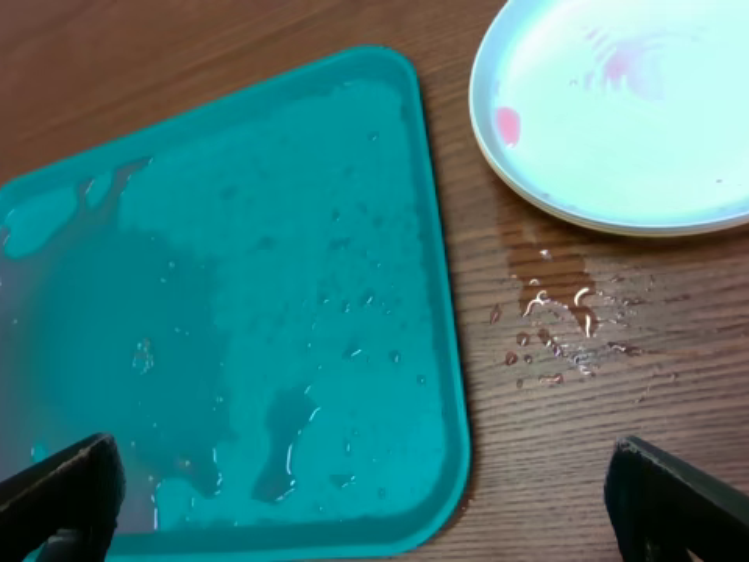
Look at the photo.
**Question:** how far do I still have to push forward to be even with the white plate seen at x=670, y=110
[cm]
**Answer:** 19.4

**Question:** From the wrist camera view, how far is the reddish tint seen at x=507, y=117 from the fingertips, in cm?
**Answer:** 24.3

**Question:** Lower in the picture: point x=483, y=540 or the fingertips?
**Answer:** point x=483, y=540

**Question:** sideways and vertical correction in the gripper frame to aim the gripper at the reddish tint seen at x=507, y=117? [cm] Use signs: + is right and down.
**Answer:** 8.1, -3.5

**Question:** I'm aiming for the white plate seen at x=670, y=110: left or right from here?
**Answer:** right

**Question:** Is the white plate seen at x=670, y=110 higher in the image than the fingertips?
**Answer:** yes

